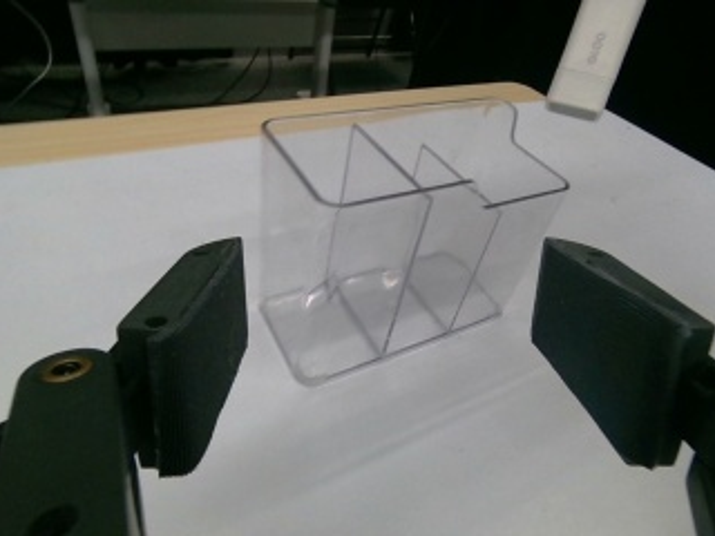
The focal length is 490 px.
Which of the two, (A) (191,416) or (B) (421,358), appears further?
(B) (421,358)

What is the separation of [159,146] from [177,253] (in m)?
0.148

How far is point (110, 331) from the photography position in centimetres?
22.9

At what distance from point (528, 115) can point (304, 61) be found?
1.808 meters

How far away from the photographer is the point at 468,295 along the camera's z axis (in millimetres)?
239

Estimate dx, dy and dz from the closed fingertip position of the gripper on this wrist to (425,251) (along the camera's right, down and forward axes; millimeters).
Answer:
(17, -9, 82)

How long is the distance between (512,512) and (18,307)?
0.241 meters

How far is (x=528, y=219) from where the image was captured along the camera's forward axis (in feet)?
0.712

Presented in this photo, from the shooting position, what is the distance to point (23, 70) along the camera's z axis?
4.728ft

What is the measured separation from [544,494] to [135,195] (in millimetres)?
281

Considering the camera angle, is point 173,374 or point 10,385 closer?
point 173,374

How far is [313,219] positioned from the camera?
161 mm

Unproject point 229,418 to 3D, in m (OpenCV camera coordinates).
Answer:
(-0.054, 0.064, 0.205)

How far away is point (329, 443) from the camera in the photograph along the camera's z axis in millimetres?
203

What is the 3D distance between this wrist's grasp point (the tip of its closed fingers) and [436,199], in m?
0.072

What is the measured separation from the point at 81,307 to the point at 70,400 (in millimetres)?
199

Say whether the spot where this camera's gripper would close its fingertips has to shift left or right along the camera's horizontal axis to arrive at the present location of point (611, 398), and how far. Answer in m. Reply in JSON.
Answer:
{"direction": "right", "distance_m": 0.033}

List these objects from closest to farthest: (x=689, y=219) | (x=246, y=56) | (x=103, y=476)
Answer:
(x=103, y=476) → (x=689, y=219) → (x=246, y=56)

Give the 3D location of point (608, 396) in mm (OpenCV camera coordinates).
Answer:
(43, 22, 82)

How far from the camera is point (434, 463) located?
203 mm

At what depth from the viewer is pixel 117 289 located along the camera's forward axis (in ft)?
0.814

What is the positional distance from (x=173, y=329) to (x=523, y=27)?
1239 mm

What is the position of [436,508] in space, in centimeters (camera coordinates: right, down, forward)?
(3.1, 9.5, 19.0)

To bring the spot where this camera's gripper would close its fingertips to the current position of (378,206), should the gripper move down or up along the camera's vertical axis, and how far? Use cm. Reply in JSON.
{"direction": "up", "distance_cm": 2.3}

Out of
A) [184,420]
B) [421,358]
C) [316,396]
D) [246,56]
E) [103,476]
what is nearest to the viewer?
[103,476]

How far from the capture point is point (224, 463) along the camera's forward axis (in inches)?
7.49

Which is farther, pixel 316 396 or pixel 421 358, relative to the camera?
pixel 421 358
